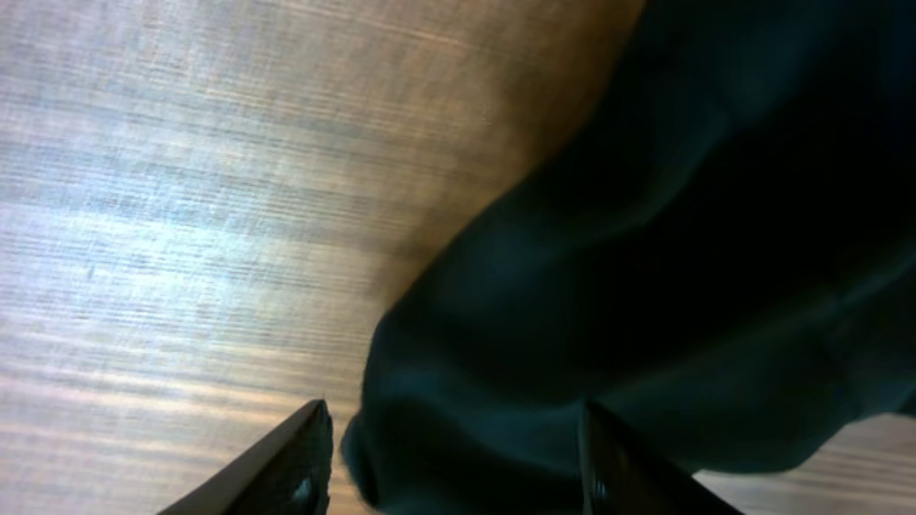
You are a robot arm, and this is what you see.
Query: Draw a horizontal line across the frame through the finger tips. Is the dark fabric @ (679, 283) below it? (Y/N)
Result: N
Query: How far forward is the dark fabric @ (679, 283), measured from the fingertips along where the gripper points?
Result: 2.7cm
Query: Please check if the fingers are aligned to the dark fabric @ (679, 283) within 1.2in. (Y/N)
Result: N
